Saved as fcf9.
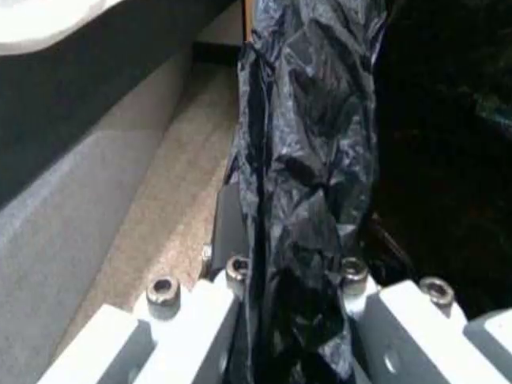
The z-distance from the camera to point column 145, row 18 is 558 mm.
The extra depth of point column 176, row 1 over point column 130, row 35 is 94 mm.
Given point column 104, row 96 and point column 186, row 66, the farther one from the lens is point column 186, row 66.
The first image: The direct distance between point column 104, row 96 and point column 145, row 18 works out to 110 mm.
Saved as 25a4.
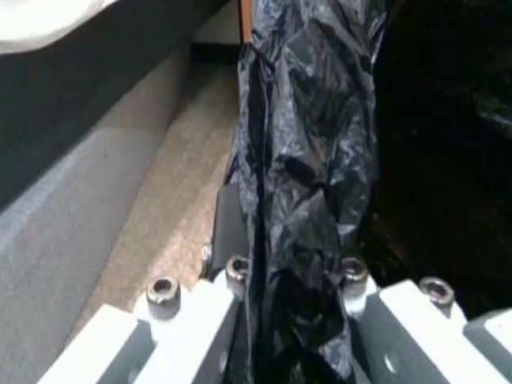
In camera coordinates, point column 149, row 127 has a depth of 773 mm.
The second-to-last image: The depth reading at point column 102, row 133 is 559 mm.
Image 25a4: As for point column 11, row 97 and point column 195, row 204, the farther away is point column 195, row 204.
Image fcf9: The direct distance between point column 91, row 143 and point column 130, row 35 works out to 127 mm.
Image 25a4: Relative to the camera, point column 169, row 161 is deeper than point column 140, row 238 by 152 mm.
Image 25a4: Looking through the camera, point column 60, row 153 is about 472 mm away.
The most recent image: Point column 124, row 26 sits 530 mm from the camera.
